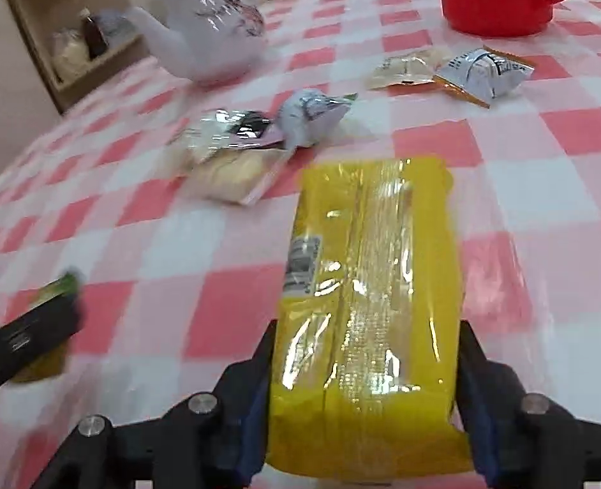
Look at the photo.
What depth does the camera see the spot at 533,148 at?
About 20.8 cm.
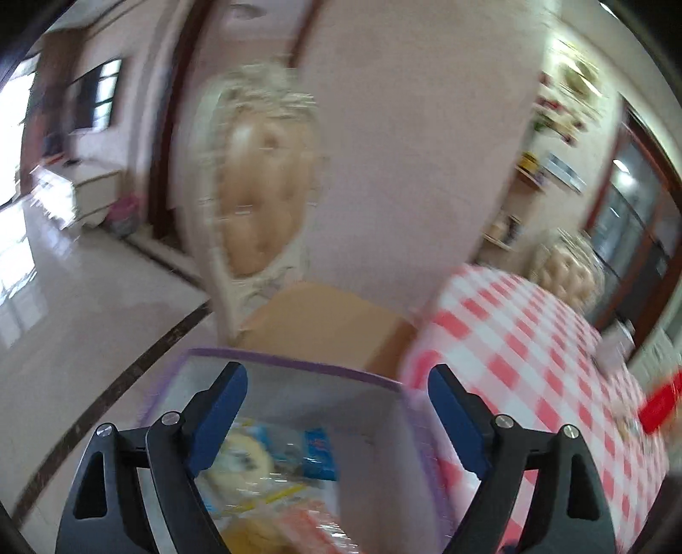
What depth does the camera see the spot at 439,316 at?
About 38.1 cm.
